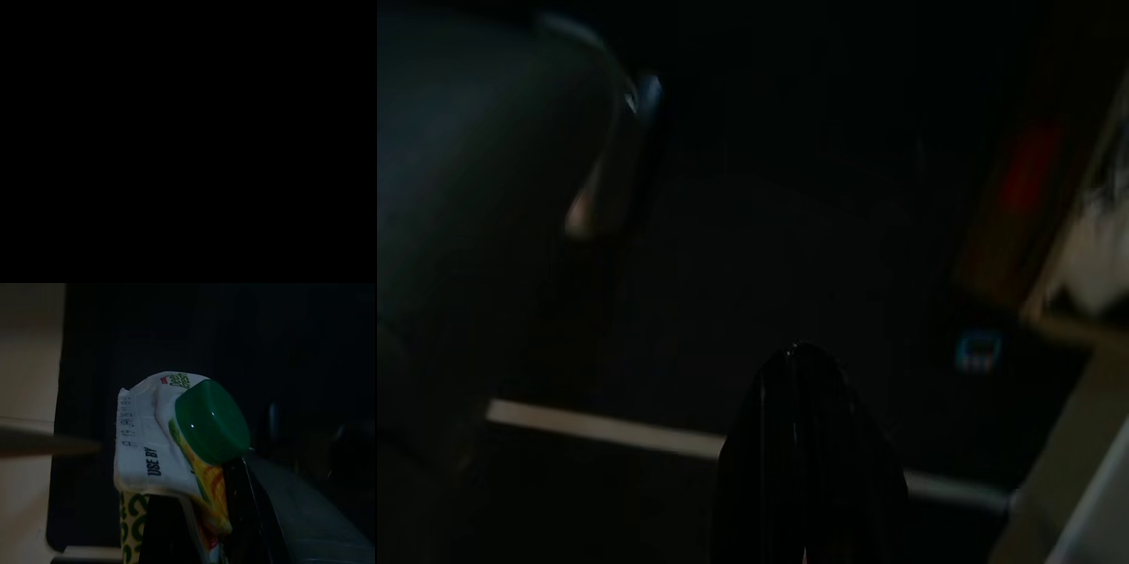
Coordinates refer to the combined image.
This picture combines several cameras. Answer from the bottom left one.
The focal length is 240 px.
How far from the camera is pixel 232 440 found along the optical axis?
0.071 meters

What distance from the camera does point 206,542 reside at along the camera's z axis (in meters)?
0.068

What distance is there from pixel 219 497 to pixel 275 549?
1.9 cm

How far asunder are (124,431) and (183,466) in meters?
0.021

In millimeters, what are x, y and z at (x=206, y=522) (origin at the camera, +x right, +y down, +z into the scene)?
(5, 29, 67)

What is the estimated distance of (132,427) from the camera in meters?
0.074

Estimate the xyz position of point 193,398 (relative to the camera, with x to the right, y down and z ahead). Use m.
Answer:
(0.001, -0.007, 0.074)

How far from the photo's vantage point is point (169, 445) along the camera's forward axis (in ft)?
0.231

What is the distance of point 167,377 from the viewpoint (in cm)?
10.9

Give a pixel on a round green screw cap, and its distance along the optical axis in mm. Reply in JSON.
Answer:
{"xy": [212, 419], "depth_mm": 68}

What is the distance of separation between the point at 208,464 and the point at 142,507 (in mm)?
23

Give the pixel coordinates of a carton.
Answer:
(163, 476)

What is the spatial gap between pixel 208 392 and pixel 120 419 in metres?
0.029

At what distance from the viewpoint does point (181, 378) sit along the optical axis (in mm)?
111

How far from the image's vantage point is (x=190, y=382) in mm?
110

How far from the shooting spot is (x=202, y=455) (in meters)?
0.072
